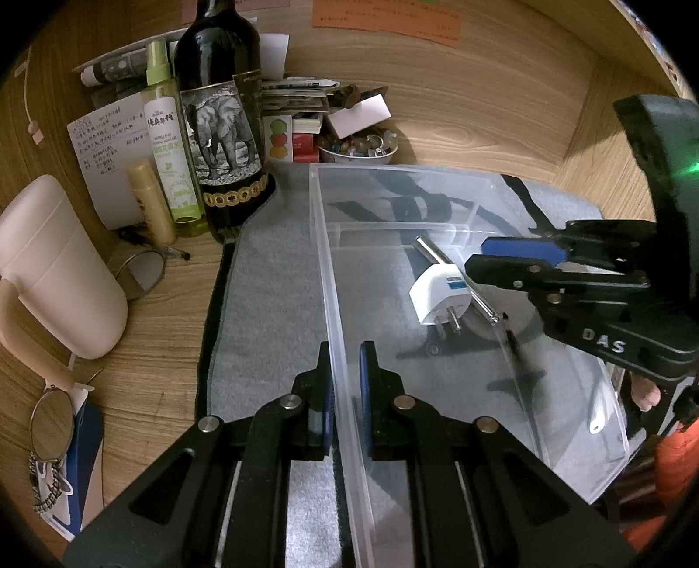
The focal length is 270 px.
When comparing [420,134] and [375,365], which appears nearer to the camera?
[375,365]

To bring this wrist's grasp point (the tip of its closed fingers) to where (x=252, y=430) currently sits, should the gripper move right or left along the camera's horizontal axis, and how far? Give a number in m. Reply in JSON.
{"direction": "left", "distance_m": 0.027}

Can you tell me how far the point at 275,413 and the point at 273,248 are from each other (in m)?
0.178

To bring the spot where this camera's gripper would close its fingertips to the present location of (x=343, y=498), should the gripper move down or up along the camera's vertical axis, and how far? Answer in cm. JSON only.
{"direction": "down", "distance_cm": 9.1}

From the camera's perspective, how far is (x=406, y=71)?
0.289 metres

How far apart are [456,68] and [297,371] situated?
1.444ft

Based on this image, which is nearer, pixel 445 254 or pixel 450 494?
pixel 450 494

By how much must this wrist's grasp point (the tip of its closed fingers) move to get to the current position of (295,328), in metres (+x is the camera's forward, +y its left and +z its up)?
(0.060, 0.039, 0.002)

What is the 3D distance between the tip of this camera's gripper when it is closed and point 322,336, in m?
0.061

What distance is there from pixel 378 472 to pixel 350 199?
19.9 cm

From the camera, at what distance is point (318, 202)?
0.525ft

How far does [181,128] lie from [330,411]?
0.245 meters

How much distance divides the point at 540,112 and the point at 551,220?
22.1 centimetres

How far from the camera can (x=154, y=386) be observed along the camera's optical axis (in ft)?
0.511

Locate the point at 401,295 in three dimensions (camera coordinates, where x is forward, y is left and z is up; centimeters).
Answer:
(21.3, -4.2, -1.0)

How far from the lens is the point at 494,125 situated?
35.9cm

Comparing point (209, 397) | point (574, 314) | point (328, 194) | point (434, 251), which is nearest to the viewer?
point (574, 314)

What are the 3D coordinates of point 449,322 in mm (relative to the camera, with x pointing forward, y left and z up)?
(191, -75, -30)

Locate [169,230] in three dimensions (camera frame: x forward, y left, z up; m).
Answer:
(0.239, 0.195, 0.057)

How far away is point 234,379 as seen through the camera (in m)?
0.160

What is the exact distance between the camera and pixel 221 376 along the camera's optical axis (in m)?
0.160

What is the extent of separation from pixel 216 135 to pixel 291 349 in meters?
0.168

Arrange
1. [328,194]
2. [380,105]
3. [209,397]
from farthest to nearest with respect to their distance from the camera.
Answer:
1. [380,105]
2. [328,194]
3. [209,397]

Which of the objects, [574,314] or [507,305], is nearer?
[574,314]

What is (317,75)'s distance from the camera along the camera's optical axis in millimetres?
284

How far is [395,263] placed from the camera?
0.233m

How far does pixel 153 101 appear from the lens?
142 millimetres
